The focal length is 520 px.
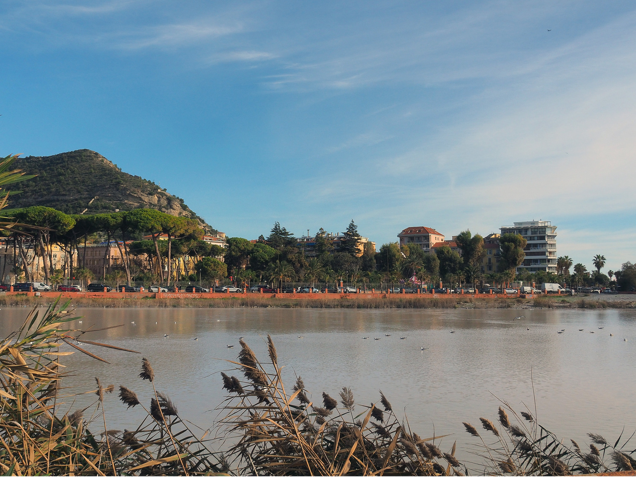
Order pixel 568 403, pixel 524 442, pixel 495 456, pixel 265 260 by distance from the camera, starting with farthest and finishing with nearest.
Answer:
pixel 265 260 > pixel 568 403 > pixel 495 456 > pixel 524 442

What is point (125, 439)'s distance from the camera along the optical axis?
4.30 m

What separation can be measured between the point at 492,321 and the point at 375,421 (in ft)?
95.7

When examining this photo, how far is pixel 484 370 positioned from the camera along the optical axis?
15.2m

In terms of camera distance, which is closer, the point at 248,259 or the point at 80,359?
the point at 80,359

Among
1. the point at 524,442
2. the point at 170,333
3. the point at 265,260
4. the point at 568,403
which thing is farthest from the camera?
the point at 265,260

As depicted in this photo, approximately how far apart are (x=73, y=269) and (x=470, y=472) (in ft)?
197

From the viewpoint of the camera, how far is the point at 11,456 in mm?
3430

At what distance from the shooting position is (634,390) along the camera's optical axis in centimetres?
1299

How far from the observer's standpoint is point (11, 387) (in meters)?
3.86

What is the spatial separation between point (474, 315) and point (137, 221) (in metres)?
37.1

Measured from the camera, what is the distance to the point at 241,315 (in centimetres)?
3703

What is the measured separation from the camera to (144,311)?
3853 cm

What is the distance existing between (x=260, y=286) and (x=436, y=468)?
5991cm

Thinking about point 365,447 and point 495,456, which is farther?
point 495,456

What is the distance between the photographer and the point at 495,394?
12.0m

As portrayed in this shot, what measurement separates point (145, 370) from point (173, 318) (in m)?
30.1

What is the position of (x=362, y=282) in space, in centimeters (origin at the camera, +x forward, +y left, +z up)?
(6947, -606, -589)

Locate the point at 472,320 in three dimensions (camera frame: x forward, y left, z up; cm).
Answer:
(3623, -1093, -583)

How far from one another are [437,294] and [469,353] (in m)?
38.8

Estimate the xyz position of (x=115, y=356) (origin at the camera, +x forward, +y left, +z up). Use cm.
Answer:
(1628, 633, -370)

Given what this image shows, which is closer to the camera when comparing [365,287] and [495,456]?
[495,456]

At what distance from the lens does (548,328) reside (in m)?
30.9
